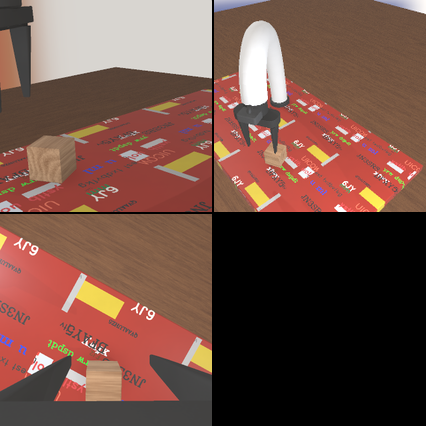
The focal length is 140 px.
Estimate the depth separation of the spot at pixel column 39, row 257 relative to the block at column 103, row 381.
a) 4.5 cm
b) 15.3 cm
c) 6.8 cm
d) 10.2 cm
a
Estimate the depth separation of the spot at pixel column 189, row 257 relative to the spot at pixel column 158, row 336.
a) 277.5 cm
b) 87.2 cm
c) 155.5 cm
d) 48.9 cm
b
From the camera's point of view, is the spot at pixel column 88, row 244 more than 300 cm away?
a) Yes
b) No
b
